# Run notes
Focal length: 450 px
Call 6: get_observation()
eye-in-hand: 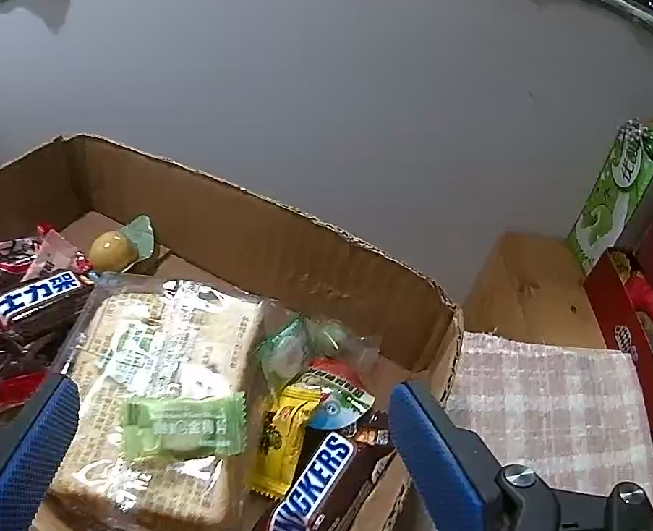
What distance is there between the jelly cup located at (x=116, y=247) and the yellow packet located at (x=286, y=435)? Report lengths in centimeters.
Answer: 14.6
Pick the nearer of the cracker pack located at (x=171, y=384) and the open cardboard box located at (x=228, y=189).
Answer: cracker pack
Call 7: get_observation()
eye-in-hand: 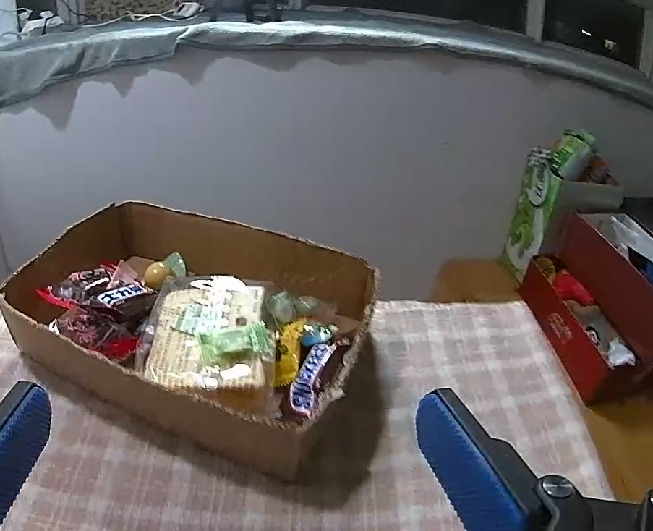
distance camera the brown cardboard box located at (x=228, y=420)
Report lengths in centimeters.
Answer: 22.4
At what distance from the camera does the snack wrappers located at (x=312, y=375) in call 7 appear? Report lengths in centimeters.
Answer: 28.6
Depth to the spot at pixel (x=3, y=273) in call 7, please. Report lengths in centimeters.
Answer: 78.7
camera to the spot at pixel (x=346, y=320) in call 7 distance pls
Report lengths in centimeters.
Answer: 36.9
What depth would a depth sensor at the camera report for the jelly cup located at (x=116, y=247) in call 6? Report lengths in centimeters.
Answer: 23.3
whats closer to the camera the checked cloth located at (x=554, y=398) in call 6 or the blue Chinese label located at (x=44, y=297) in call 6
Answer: blue Chinese label
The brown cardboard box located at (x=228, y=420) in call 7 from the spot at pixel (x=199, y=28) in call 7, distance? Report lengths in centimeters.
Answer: 60.5
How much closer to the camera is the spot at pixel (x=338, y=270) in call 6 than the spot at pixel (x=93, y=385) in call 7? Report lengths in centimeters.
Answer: 5.1
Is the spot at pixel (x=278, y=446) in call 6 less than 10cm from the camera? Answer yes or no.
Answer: No
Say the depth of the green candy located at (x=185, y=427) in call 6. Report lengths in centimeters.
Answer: 15.2
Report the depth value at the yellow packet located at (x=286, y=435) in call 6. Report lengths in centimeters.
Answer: 16.5
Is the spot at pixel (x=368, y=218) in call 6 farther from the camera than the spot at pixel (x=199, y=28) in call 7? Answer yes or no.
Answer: Yes
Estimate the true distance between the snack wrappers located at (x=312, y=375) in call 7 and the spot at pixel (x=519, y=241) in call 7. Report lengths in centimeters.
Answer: 73.0
